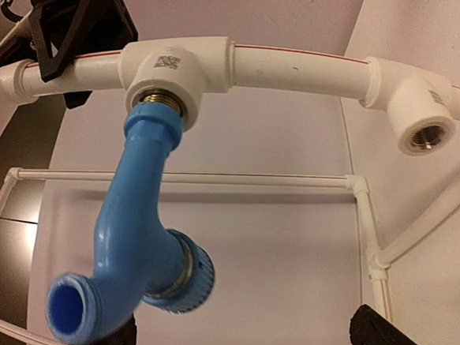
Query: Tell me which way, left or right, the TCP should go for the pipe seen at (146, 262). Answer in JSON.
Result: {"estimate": "left"}
